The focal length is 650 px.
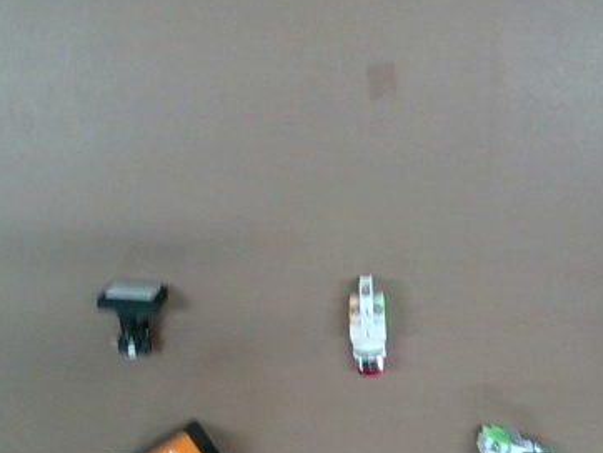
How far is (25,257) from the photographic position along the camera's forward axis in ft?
1.953

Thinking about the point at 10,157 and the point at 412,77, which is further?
the point at 10,157

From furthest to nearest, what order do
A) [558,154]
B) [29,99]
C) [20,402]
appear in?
[20,402]
[29,99]
[558,154]

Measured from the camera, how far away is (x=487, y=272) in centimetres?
55.4

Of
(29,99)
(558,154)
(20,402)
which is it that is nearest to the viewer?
(558,154)

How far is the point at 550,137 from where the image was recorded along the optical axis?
1.749 ft

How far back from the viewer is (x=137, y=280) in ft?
1.927

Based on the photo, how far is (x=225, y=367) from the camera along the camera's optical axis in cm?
59.0

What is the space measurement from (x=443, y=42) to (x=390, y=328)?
25.2 cm

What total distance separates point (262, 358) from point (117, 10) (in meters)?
0.323

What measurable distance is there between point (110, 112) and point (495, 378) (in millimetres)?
409

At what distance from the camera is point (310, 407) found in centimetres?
58.6

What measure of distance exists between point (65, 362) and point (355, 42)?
1.253 feet

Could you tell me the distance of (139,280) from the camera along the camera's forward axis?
23.12 inches

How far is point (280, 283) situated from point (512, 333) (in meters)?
0.210

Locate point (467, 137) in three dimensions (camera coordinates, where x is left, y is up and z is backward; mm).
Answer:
(-142, 76, -541)

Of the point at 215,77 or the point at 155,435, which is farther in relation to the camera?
the point at 155,435

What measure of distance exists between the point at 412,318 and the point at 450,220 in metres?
0.094

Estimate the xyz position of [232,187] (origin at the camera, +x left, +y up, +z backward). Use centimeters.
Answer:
(5.8, 3.4, -56.8)

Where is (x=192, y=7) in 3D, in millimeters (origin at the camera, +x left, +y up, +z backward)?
(90, 183, -552)

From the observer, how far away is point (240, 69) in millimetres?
554

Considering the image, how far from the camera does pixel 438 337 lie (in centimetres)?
56.5

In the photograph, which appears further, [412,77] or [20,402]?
[20,402]
